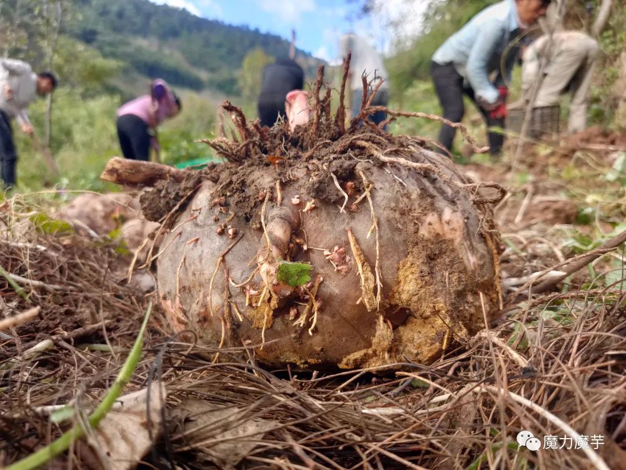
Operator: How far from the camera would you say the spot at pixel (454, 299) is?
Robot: About 1588 millimetres.
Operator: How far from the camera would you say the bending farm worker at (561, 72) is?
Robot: About 4047 millimetres.
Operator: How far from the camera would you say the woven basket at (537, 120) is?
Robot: About 4221 millimetres.
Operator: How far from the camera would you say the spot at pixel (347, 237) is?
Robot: About 1568 millimetres.
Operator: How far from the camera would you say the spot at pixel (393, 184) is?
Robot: About 1615 millimetres.
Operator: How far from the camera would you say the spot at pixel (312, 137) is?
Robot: About 1744 millimetres.
